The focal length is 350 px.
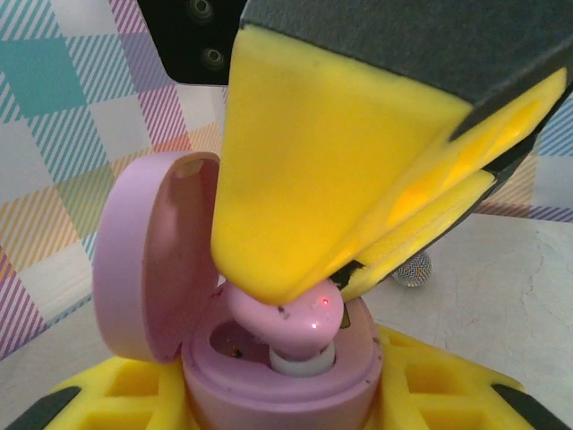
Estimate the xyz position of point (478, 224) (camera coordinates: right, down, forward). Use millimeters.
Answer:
(308, 13, 545)

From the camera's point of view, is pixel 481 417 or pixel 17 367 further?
pixel 17 367

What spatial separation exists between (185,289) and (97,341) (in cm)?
42.6

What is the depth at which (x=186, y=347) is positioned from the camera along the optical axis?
0.064 m

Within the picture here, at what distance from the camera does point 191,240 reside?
0.257 ft

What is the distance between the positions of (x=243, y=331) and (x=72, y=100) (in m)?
0.536

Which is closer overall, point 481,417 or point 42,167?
point 481,417

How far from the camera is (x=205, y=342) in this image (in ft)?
0.210

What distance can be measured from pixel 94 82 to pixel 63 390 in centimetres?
55.5

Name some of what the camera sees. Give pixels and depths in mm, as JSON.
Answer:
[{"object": "purple charging case", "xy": [269, 390], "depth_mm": 53}]

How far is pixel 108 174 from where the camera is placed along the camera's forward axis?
0.543m

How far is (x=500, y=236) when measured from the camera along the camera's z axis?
0.505m

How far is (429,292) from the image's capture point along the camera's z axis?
0.421 m

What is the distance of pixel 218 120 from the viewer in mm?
747

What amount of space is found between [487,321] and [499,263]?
11.6 cm

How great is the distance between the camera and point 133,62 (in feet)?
1.838

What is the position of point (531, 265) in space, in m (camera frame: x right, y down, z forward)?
(0.315, 0.062, 0.438)

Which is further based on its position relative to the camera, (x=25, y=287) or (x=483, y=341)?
(x=25, y=287)
